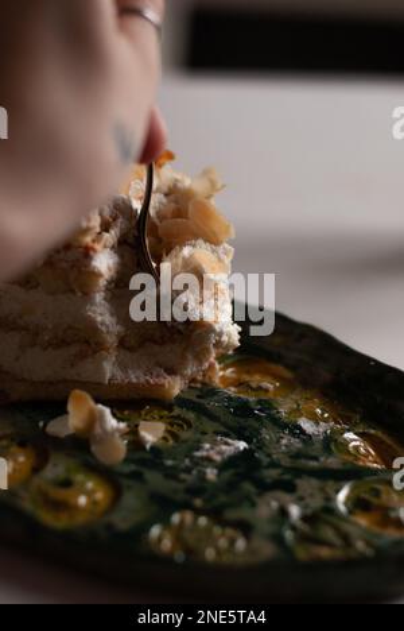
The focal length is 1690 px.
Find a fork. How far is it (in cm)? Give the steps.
Position in the image: (144, 225)
Opposite edges: (148, 165), (158, 285)
Span in the image = sqrt((158 - 148)**2 + (285 - 165)**2) = 120 px
Actual span ~ 4.3 cm
Depth = focal length * actual span / span in the image = 1690 * 4.3 / 120 = 60.6 cm
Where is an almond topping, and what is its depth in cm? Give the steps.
Position in the image: (82, 413)
Opposite edges: (78, 390), (85, 437)
Span in the image = sqrt((85 - 78)**2 + (437 - 390)**2) = 48 px
Actual span ~ 1.6 cm
Depth = focal length * actual span / span in the image = 1690 * 1.6 / 48 = 56.3 cm
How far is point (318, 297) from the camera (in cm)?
75.3
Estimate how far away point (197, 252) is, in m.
0.609
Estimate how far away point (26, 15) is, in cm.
49.8
